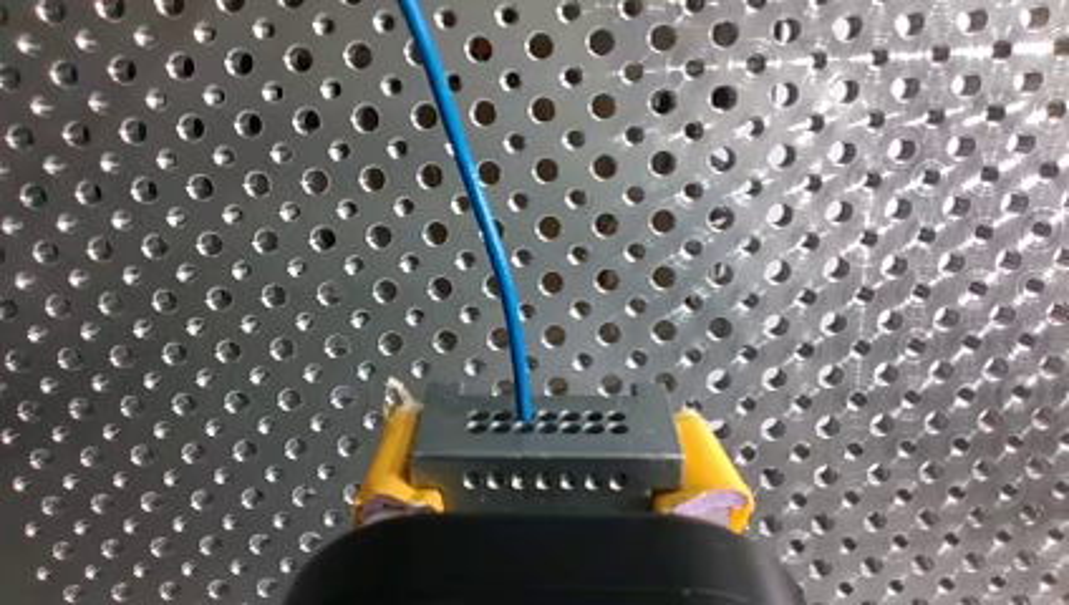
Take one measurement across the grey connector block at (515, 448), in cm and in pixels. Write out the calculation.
Actual span ≈ 4.4 cm
Edge pixels: (414, 447), (679, 450)
Apparent span = √((679 - 414)² + (450 - 447)²) = 265 px
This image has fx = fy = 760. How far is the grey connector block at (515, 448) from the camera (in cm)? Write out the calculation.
Depth = focal length · actual span / apparent span = 760 · 4.4 / 265 = 12.6 cm
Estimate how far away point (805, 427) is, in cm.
28.5
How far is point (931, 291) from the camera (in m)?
0.27
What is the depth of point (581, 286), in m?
0.27
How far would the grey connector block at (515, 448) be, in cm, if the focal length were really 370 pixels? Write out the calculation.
Depth = focal length · actual span / apparent span = 370 · 4.4 / 265 = 6.1 cm
